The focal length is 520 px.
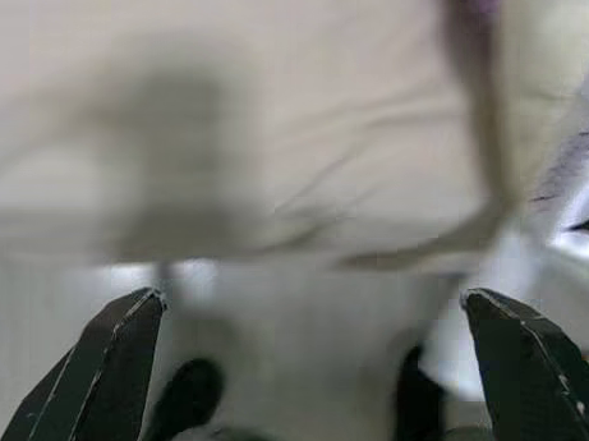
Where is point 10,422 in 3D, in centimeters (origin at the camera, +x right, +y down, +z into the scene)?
(-3.9, 2.8, 7.0)

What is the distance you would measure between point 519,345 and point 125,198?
0.219m

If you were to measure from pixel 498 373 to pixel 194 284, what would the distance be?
570 millimetres

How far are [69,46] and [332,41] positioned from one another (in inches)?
5.41

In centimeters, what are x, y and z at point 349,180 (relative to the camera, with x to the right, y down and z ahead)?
(3.0, -2.2, 29.3)

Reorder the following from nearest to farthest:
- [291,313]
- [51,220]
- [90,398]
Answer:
[90,398] < [51,220] < [291,313]

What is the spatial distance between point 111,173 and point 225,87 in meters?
0.074

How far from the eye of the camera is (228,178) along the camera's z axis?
279 mm

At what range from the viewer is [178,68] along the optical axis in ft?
0.880

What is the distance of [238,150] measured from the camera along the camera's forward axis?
0.914 feet

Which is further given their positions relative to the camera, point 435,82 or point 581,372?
point 435,82

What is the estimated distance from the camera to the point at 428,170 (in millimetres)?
301

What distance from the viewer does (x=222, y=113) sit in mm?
275

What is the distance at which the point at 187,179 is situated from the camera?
0.899 feet

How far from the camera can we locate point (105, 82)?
0.259 metres

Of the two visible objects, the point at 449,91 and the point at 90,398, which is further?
the point at 449,91

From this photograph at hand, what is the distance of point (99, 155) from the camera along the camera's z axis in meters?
0.261

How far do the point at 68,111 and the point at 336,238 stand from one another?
157 millimetres

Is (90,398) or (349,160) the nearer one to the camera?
(90,398)

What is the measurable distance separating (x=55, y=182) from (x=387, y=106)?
182 mm

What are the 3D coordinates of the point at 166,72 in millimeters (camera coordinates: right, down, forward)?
(-66, -77, 267)

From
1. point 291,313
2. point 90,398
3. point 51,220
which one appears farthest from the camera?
point 291,313

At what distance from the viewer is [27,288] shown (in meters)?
0.607
